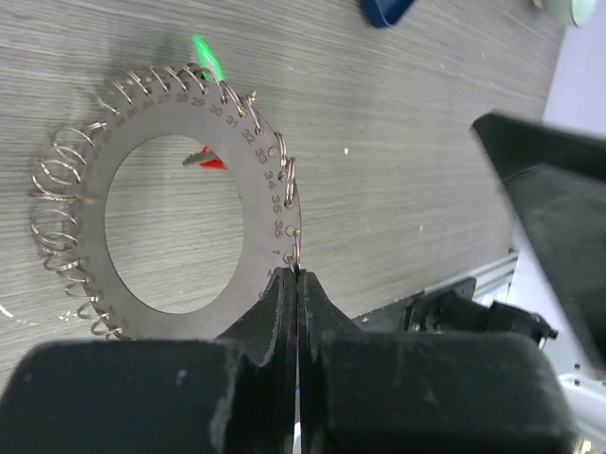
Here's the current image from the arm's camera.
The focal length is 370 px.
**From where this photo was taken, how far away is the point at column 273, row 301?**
Looks like 0.103 metres.

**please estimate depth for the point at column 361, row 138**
It's roughly 0.354 metres from the lens.

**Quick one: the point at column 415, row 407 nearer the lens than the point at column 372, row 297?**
Yes

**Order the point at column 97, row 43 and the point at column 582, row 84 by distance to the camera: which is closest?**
That's the point at column 97, row 43.

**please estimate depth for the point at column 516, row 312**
The camera is 0.476 metres from the point at column 516, row 312.

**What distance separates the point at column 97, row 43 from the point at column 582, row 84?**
The distance is about 0.753 metres.

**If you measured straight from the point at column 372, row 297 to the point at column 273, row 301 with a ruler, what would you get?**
Straight line: 0.356 metres.

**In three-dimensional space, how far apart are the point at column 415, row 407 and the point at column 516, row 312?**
My estimate is 0.528 metres.

